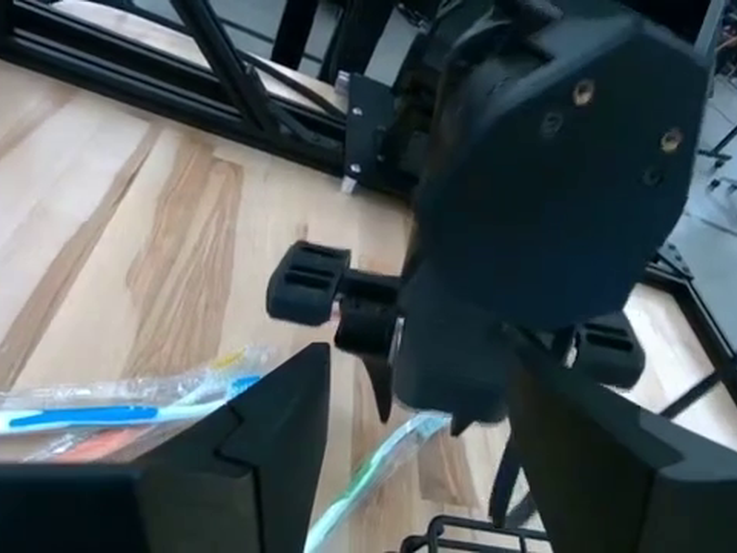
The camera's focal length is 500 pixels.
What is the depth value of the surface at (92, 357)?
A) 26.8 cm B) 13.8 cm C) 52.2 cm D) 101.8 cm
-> A
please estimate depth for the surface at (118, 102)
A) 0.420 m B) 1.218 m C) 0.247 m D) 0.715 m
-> A
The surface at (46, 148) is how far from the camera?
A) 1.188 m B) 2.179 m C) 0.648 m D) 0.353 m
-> D
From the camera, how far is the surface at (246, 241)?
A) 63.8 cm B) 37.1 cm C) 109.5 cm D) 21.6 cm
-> B
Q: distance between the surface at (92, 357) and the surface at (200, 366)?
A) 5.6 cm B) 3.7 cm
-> A
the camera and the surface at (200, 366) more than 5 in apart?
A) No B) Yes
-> B
